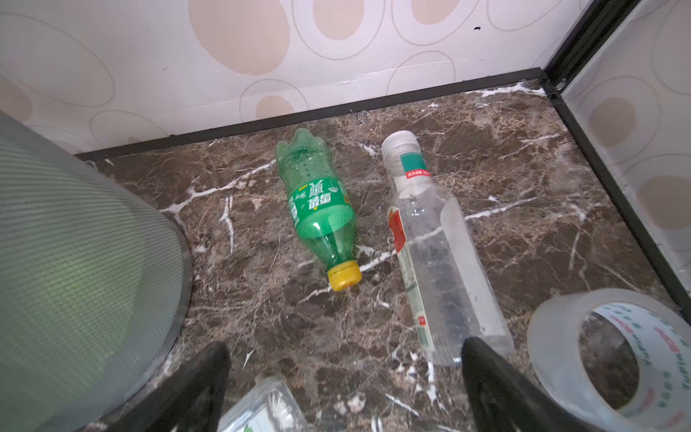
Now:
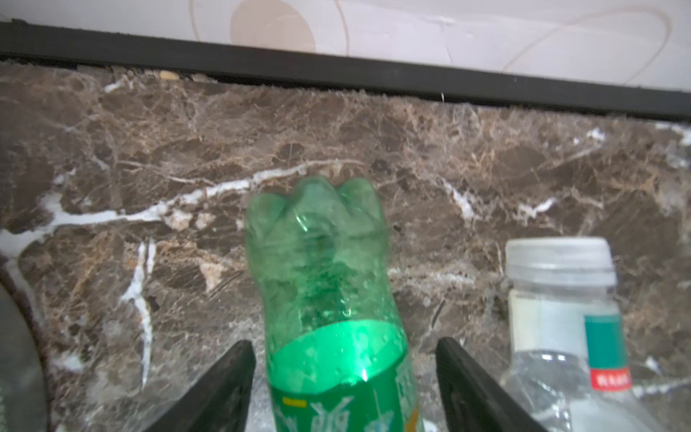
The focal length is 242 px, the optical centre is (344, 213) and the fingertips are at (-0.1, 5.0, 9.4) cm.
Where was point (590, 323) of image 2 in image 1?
[403, 156]
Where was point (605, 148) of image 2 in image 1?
[439, 109]
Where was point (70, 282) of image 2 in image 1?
[199, 218]
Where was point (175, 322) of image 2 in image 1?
[242, 225]
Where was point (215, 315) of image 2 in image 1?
[260, 218]
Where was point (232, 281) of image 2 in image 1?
[266, 204]
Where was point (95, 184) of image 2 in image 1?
[207, 179]
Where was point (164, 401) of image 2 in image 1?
[240, 258]
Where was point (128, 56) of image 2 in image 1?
[215, 135]
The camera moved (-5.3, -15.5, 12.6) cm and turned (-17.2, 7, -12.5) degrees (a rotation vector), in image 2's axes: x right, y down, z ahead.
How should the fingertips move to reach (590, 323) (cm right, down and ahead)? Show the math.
Match in image 1: (403, 156)
Lens distortion: small
With the camera's turn undone = (403, 156) rotated by (17.2, -7, 12.5) degrees = (398, 87)
Shift in y = 87 − 323 = -236 px
Pixels from centre = 87 − 213 = -126 px
Depth = (focal length × move down − pixels from centre × move ahead) ÷ shift = (242 × (-15.5) − (-126) × 12.6) ÷ (-236) = (-3751 − (-1587.6)) ÷ (-236) = -2163.4 ÷ (-236) = 9.2 cm
Right of the camera ≈ 9.4 cm
Down from the camera ≈ 3.9 cm
Offset = (right, down, depth) − fingertips = (9.4, 3.9, 9.2) − (-0.1, 5.0, 9.4) = (9.5, -1.1, -0.2) cm
If I closed now, would that point be between the fingertips? no
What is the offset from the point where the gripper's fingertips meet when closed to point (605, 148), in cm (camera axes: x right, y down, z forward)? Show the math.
Match in image 1: (439, 109)
Lens distortion: small
With the camera's turn undone = (439, 109) rotated by (17.2, -7, 12.5) degrees = (451, 41)
Shift in x = 451 − 605 = -154 px
Pixels from centre = 451 − 344 = 107 px
Depth = (focal length × move right − pixels from centre × move ahead) ÷ shift = (242 × (-5.3) − 107 × 12.6) ÷ (-154) = (-1282.6 − 1348.2) ÷ (-154) = -2630.8 ÷ (-154) = 17.1 cm
Right of the camera ≈ 18.5 cm
Down from the camera ≈ -4.4 cm
Offset = (right, down, depth) − fingertips = (18.5, -4.4, 17.1) − (-0.1, 5.0, 9.4) = (18.6, -9.4, 7.7) cm
If I closed now, would that point be between the fingertips? no
